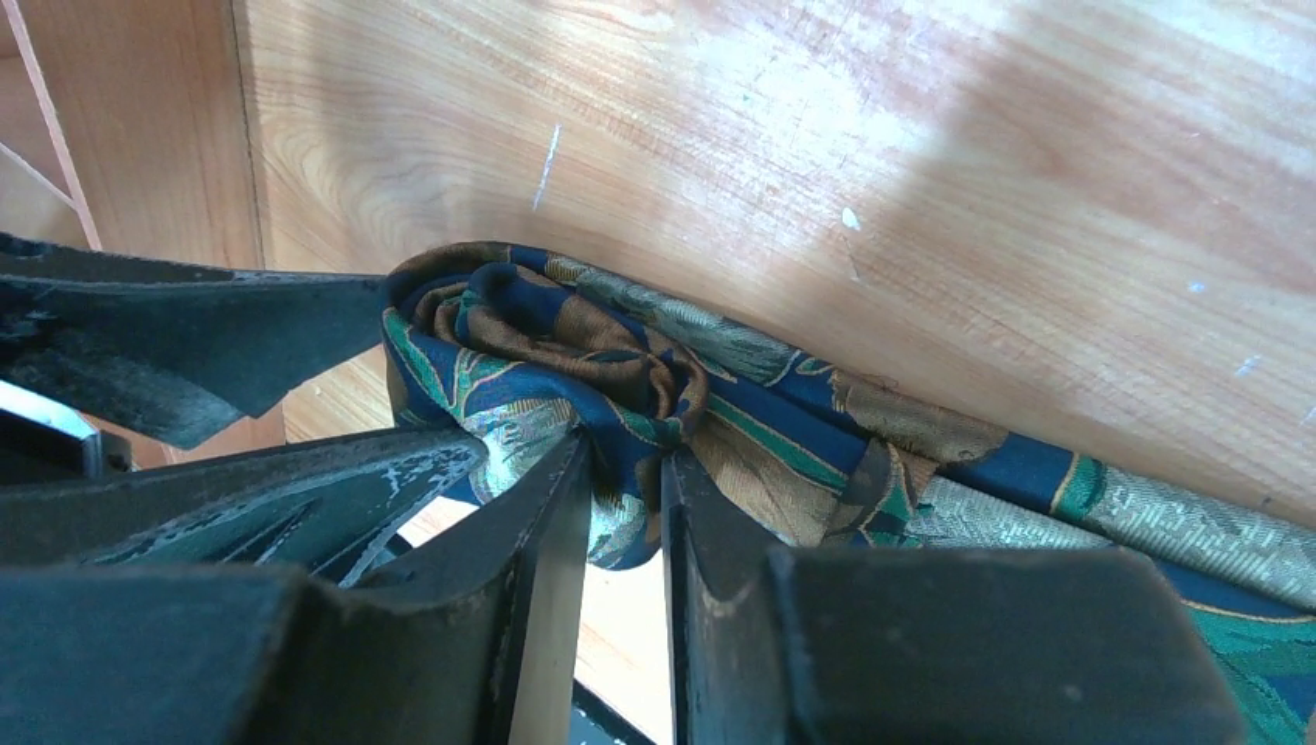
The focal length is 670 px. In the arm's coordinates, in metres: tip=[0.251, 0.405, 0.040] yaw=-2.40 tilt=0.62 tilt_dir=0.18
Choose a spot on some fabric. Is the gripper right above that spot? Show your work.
Fabric: at (536, 345)
Going straight down, the gripper lands at: (679, 395)
Offset right in the picture ≈ -0.018 m
Offset up in the picture ≈ 0.025 m
Picture right, in the arm's axes = (cos(yaw), sin(yaw)) = (cos(-2.40), sin(-2.40)) = (-0.737, -0.675)
Picture up, in the arm's axes = (-sin(yaw), cos(yaw)) = (0.675, -0.737)
Move = offset right × picture right + offset up × picture up = -0.018 × (-0.737, -0.675) + 0.025 × (0.675, -0.737) = (0.030, -0.006) m
New position = tip + move = (0.251, 0.405) + (0.030, -0.006) = (0.281, 0.399) m
Distance to move = √(0.030² + (-0.006)²) = 0.031 m
Lined up (within 0.02 m)? 0.031 ≥ 0.02, so no
